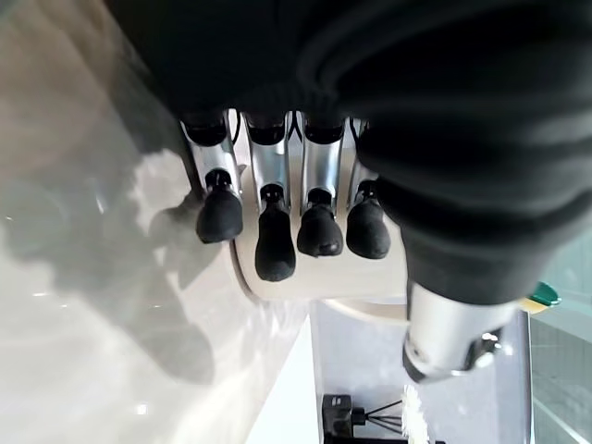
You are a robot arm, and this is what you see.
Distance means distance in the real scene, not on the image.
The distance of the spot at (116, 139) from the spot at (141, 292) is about 5 centimeters.
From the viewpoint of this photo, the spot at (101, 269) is 8 centimeters away.
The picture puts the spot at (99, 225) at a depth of 8 centimeters.
